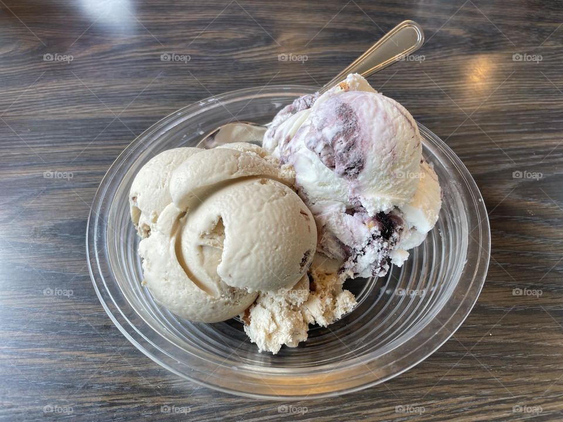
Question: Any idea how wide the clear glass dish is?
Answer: 171 mm

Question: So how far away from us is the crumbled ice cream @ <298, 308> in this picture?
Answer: 222 mm

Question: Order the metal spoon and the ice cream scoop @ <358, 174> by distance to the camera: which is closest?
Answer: the ice cream scoop

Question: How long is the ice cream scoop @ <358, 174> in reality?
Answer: 77 mm

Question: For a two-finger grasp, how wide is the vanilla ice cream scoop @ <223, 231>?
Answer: 73 mm

